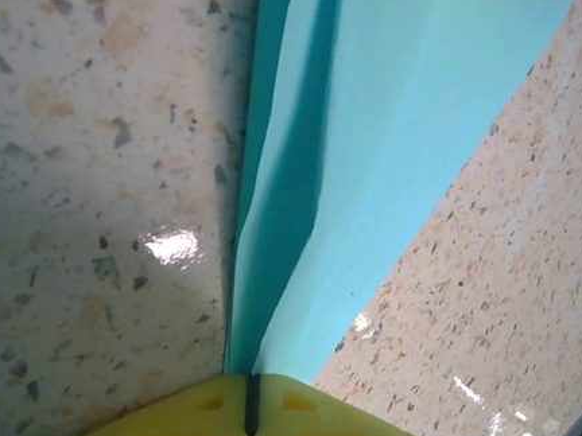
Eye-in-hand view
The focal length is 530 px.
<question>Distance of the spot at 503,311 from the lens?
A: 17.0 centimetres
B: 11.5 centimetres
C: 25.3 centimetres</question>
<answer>A</answer>
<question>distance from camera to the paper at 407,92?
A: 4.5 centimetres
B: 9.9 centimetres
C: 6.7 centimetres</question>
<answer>B</answer>
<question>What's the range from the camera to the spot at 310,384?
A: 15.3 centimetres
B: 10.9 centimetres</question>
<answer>B</answer>
